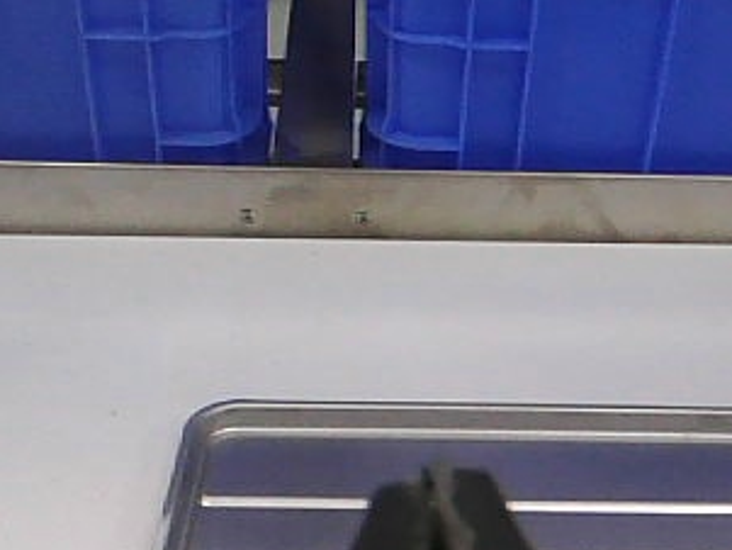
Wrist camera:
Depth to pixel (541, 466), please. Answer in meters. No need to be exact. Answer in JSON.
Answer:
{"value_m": 0.43}
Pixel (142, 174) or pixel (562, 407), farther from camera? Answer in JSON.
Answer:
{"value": "pixel (142, 174)"}
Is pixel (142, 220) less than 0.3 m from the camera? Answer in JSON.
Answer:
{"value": false}
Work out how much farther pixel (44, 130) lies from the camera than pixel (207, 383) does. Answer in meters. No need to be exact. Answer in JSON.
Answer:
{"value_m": 0.10}
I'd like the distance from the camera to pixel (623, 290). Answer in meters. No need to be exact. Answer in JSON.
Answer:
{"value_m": 0.55}
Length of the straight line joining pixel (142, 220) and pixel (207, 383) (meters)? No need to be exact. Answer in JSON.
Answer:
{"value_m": 0.14}
